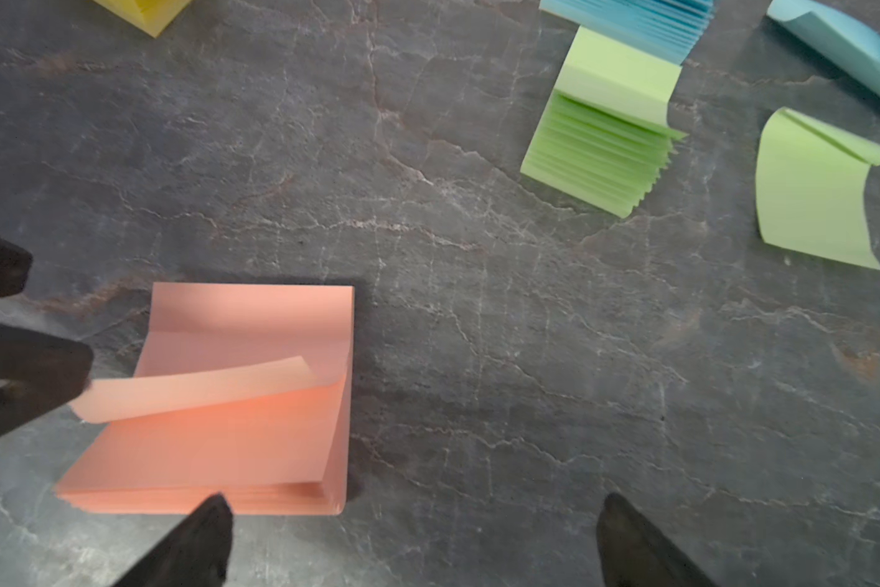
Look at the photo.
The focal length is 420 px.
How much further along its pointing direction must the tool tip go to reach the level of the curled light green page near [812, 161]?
Roughly 5.5 inches
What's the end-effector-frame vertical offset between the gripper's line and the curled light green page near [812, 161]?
1.9 inches up
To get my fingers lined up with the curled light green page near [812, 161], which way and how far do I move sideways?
7.4 inches to the right
